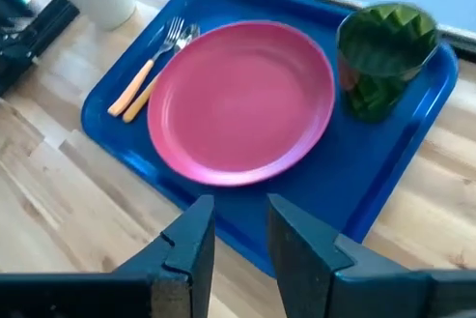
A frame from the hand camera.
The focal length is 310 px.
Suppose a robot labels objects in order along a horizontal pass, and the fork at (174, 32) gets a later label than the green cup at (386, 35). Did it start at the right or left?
right

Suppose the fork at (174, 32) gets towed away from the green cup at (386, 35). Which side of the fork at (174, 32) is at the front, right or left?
left

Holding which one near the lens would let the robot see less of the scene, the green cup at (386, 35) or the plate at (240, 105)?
the plate

